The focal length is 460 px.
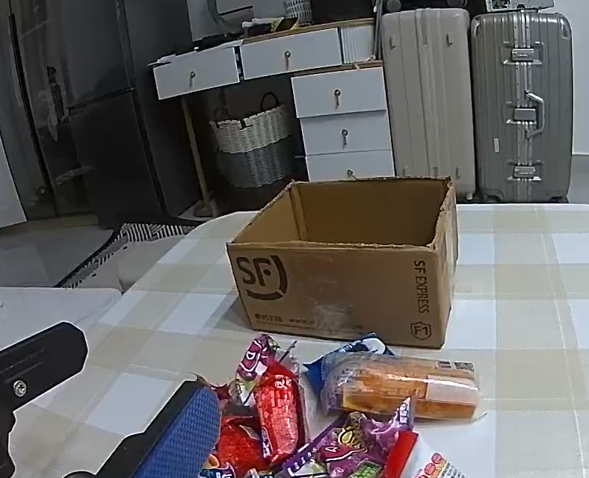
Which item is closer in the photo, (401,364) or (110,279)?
(401,364)

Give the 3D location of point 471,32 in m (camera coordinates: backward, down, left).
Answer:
(-1.491, -0.782, -0.615)

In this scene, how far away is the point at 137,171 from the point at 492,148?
1700 millimetres

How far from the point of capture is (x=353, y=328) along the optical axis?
0.44m

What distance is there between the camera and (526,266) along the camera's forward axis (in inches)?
19.84

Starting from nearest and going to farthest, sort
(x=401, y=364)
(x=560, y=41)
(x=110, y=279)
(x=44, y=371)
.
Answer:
(x=44, y=371) < (x=401, y=364) < (x=560, y=41) < (x=110, y=279)

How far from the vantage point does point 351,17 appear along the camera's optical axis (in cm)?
165.8

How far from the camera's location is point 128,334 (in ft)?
1.82

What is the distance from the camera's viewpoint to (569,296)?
0.44m

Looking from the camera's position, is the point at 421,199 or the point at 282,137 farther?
the point at 282,137

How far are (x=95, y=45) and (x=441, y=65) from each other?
1.69 metres

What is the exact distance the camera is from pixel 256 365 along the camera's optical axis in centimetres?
37.9

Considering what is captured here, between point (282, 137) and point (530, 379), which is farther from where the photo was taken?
point (282, 137)

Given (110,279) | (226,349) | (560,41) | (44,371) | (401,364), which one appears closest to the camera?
(44,371)

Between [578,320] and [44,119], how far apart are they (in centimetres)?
288.7

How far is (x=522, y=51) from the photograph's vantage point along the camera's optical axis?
1.41m

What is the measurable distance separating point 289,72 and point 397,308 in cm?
163.4

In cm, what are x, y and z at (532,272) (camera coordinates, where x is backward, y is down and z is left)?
(-48.8, 3.9, -27.9)

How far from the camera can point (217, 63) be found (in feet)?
6.07

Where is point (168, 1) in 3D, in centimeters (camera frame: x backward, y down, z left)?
(-213.0, -122.4, 72.7)

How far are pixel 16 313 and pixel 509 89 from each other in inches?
66.31

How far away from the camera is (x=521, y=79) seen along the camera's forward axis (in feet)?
4.78

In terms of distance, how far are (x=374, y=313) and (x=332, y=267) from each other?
6.0 centimetres
